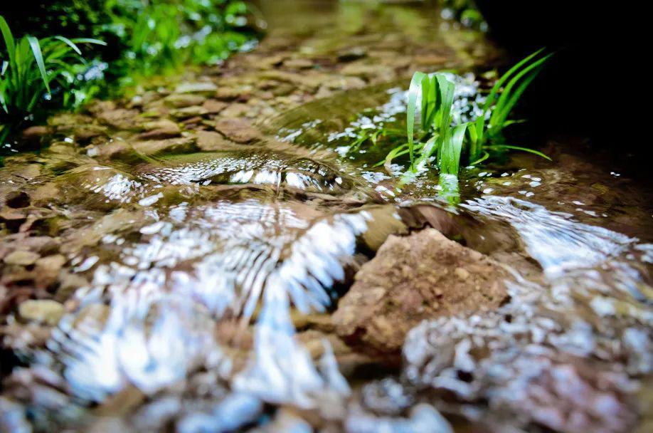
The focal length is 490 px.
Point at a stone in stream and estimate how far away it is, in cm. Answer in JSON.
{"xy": [415, 288], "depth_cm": 41.9}
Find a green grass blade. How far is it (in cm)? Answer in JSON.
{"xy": [412, 110], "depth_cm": 56.0}
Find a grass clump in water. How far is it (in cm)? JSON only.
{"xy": [468, 134], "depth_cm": 62.0}
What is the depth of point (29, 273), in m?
0.43
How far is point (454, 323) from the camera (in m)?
0.40
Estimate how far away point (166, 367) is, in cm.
36.8
